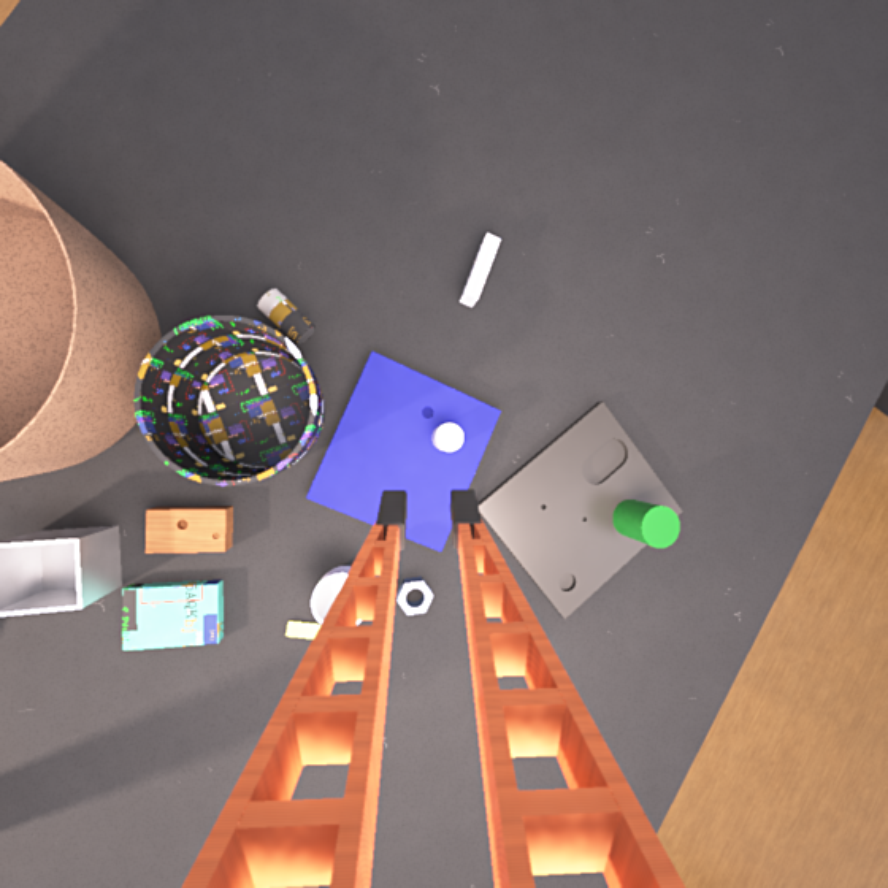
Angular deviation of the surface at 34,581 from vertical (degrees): 1 deg
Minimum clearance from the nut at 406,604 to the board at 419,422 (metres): 0.034m
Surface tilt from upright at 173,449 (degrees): 1 deg
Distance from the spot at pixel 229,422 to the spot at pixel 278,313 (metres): 0.117m
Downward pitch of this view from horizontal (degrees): 81 deg
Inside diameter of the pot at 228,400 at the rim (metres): 0.122m
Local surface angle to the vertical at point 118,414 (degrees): 4 deg
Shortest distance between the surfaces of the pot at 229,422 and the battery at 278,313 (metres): 0.012m
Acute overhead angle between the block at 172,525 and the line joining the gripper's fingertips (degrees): 2 deg
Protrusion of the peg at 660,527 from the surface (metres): 0.053m
